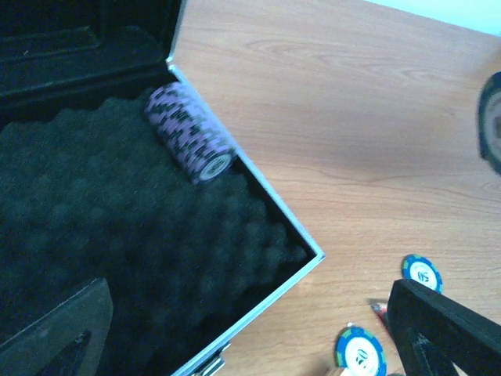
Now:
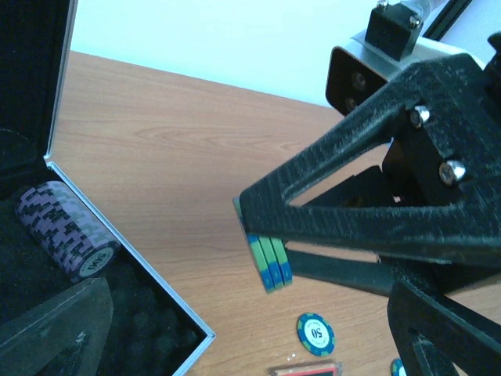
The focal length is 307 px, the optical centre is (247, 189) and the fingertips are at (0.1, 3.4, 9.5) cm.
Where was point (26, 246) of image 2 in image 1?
[152, 145]
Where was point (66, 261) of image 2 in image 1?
[191, 161]
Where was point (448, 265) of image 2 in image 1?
out of view
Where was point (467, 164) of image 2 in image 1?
out of view
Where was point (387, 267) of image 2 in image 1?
out of view
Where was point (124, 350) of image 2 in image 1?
[237, 253]
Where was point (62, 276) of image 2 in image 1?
[183, 177]
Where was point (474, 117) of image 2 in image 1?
out of view
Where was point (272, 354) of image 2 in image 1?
[374, 287]
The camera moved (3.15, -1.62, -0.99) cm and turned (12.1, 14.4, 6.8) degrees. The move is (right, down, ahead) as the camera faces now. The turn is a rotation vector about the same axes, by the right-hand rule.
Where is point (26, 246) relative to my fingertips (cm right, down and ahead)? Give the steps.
In image 1: (152, 145)
Lens distortion: small, but the shift is too small to rely on once the turn is undone
Depth by eye ~ 22.2 cm
Right of the camera ~ -16.2 cm
Down from the camera ~ 4.2 cm
From the fingertips = (right, down, depth) - fingertips = (-16.2, 4.2, 22.2) - (0.1, 3.4, 9.5) = (-16.3, 0.8, 12.7) cm
Would closing now pinch that exact spot? no
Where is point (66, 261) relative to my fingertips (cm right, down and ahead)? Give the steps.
In image 1: (191, 161)
Lens distortion: small
Corrected for the turn = (191, 161) rotated by (-12.1, -14.4, -6.8) degrees = (106, 239)
Parallax in x = 106 - 66 = 40 px
Pixels from centre = 106 - 247 = -141 px
Depth = (focal length * move right - pixels from centre * move ahead) / parallax = (307 * 3.15 - (-141) * (-0.99)) / 40 = (967.05 - 139.59) / 40 = 827.46 / 40 = 20.7 cm
Right of the camera = (x - centre x) * depth / focal length = (66 - 247) * 20.7 / 307 = -12.2 cm
Down from the camera = (y - centre y) * depth / focal length = (261 - 189) * 20.7 / 307 = 4.9 cm
From the fingertips = (right, down, depth) - fingertips = (-12.2, 4.9, 20.7) - (0.1, 3.4, 9.5) = (-12.3, 1.5, 11.2) cm
Would closing now pinch that exact spot? no
